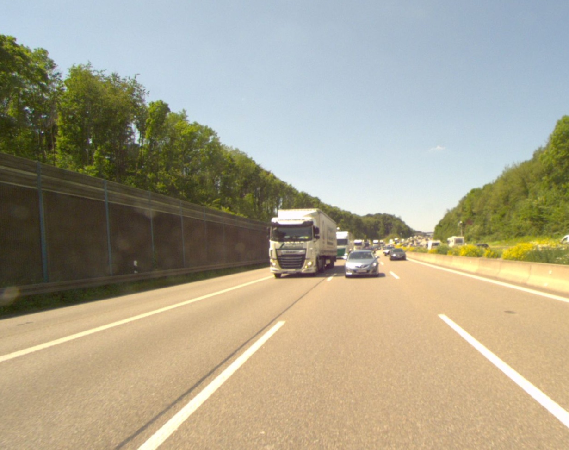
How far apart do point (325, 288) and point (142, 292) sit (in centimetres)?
806

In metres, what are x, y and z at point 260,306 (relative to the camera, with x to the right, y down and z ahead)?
(-0.58, 2.48, 12.79)

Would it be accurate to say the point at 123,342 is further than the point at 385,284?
No

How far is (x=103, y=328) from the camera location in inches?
414

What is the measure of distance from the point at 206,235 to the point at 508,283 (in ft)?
72.6

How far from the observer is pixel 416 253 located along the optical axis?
4984cm

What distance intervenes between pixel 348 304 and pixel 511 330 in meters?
5.45

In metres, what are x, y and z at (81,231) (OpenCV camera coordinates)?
(-8.02, 0.36, 19.03)

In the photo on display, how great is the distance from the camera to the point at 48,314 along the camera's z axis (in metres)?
13.6

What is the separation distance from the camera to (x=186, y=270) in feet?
82.4

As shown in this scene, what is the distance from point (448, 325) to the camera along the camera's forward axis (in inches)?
319

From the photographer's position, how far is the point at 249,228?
43.3 metres

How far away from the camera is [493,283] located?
15823 mm

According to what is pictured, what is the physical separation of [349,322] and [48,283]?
11.9m

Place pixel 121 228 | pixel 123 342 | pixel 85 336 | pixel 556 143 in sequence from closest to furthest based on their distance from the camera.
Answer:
1. pixel 123 342
2. pixel 85 336
3. pixel 121 228
4. pixel 556 143

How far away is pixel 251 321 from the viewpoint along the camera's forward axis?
401 inches

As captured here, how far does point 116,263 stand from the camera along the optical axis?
2114cm

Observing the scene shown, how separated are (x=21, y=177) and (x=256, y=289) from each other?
915 cm

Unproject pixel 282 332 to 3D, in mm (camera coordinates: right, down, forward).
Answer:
(31, 2182, 8477)

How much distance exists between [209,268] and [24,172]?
13776 mm

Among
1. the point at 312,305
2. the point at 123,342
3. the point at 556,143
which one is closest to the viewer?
the point at 123,342

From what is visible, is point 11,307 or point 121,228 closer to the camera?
point 11,307

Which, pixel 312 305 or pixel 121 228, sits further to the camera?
pixel 121 228
